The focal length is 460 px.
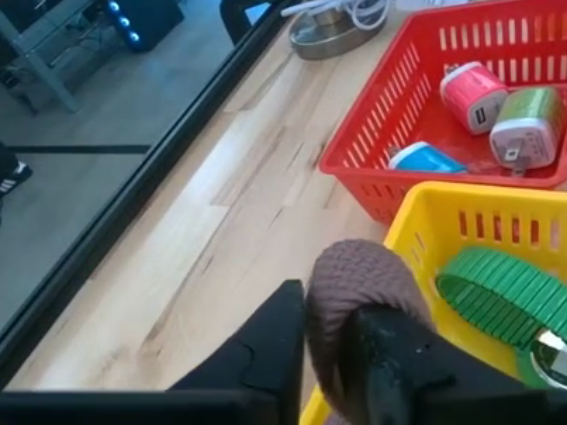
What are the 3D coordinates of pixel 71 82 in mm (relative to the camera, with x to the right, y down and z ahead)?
(-1668, -1021, 3561)

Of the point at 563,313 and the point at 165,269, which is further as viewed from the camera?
the point at 165,269

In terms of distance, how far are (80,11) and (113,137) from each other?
119.8 centimetres

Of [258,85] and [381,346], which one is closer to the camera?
[381,346]

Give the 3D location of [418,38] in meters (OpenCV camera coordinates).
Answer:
(0.090, -0.116, 0.306)

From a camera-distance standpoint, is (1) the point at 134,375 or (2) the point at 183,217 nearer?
(1) the point at 134,375

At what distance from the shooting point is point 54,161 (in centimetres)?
272.2

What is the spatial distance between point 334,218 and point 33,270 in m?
2.058

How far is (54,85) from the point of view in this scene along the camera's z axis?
310.6cm

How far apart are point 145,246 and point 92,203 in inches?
79.04

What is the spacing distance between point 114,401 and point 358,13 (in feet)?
1.422

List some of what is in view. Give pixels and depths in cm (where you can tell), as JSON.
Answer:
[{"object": "white-and-pink block", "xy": [473, 92], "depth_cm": 26.9}, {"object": "green-sided block", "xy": [525, 121], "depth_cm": 23.3}, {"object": "brown strip", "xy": [355, 300], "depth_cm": 9.0}, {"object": "green ring", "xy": [538, 313]}]

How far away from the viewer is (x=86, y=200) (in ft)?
7.271

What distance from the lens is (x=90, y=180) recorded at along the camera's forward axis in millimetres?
2354

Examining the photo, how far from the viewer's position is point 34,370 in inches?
12.15

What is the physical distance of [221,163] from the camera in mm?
387

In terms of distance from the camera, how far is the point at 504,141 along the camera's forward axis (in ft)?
0.789

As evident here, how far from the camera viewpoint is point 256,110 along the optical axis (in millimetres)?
423
